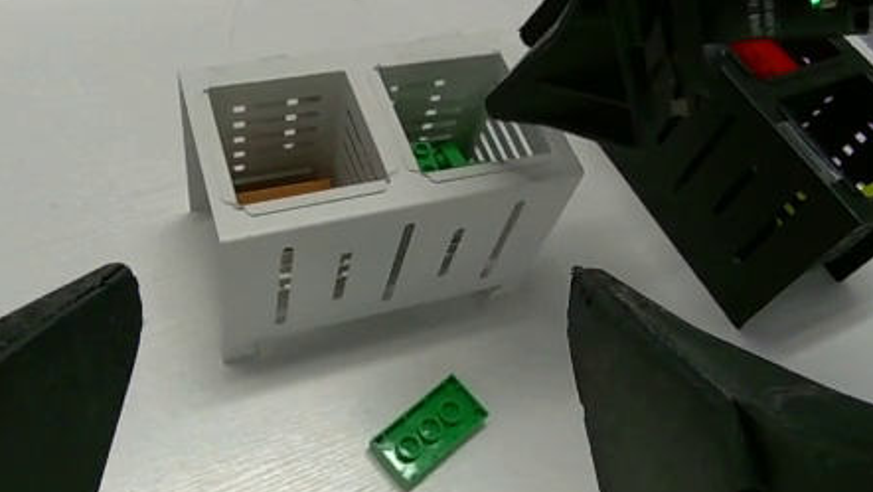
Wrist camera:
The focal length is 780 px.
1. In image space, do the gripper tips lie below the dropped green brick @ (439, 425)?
No
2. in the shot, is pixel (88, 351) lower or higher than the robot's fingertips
Lower
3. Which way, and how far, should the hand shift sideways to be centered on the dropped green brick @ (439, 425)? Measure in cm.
Right 3.9 centimeters
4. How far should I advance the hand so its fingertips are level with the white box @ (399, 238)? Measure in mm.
Approximately 151 millimeters
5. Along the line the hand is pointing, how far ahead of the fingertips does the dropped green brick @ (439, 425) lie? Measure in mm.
Approximately 94 millimeters
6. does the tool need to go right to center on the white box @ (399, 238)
Yes
